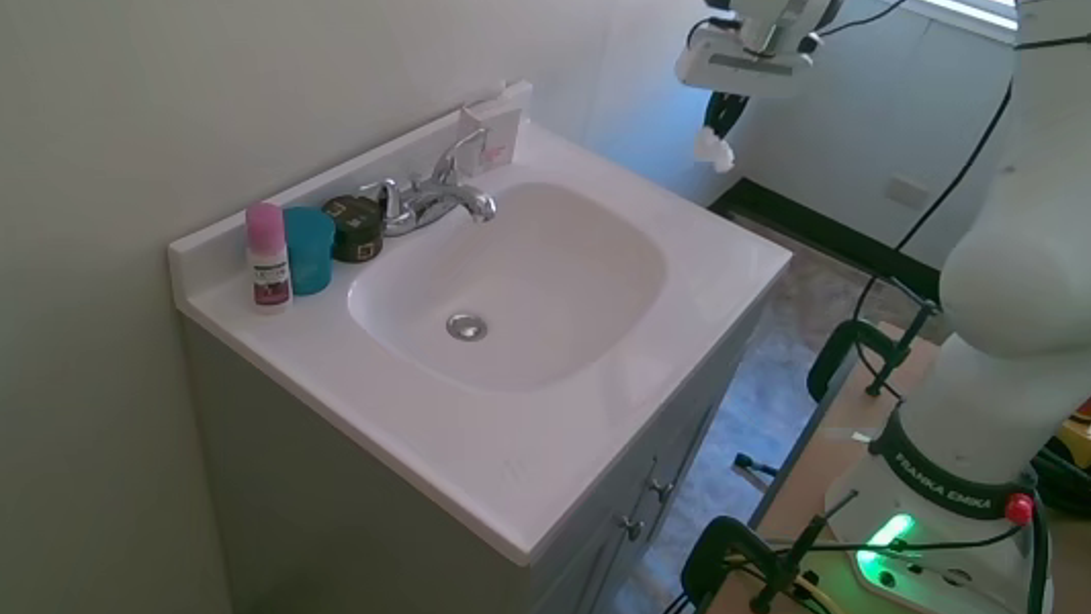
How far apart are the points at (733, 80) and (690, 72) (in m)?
0.071
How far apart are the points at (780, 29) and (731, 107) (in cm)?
13.5
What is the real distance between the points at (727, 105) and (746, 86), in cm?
3.7
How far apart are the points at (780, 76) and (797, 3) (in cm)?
20.1
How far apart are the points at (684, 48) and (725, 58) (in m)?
0.059
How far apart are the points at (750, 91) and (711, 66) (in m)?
0.081
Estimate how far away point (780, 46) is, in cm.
109.0
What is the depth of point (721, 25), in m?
1.090
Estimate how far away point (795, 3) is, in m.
0.958
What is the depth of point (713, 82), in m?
1.134
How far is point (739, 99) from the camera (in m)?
1.170
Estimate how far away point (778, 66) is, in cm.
114.1
